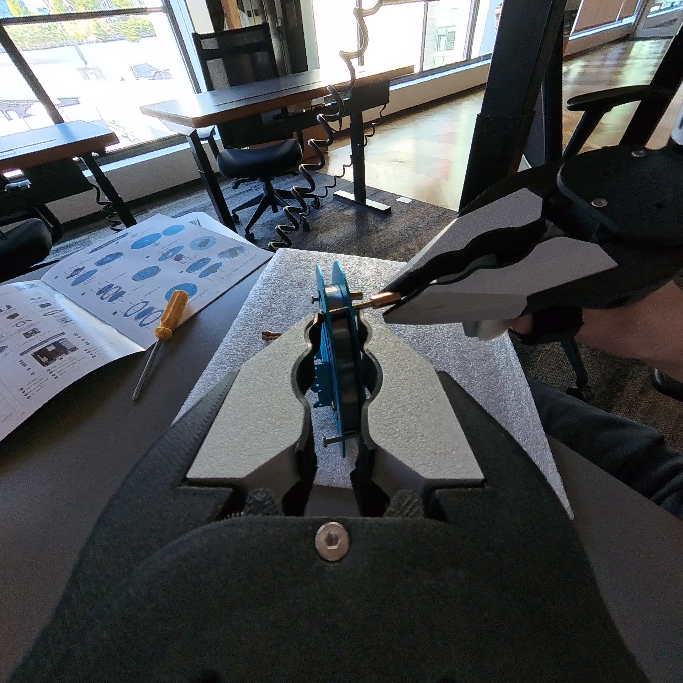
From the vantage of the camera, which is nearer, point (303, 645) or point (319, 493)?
point (303, 645)

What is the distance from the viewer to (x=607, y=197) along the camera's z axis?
0.14 metres

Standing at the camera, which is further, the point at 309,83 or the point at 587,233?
the point at 309,83

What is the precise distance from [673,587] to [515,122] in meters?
0.54

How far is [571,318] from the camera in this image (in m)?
0.14

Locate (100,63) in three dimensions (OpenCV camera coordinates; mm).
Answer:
(-1927, -2226, 2295)

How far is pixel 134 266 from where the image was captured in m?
0.42

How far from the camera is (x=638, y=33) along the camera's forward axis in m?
4.49

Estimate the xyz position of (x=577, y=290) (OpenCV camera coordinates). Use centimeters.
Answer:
(10.1, -2.2, 12.3)

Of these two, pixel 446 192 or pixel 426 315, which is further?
pixel 446 192

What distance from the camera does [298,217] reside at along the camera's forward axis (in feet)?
6.86

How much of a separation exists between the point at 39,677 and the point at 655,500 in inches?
16.19

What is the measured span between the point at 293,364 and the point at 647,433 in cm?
42.9

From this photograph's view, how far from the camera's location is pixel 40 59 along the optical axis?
82.59 inches

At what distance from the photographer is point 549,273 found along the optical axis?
0.425ft

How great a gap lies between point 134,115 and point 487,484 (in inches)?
148.19

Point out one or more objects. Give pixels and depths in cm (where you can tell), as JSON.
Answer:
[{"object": "orange-handled screwdriver", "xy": [166, 321], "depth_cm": 31.2}, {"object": "open manual", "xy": [111, 295], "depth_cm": 37.3}, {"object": "loose brass standoff", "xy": [271, 335]}, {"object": "blue two-disc wheel", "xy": [334, 281]}, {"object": "white foam sheet", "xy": [462, 354], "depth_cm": 25.4}]

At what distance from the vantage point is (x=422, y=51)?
4071 mm
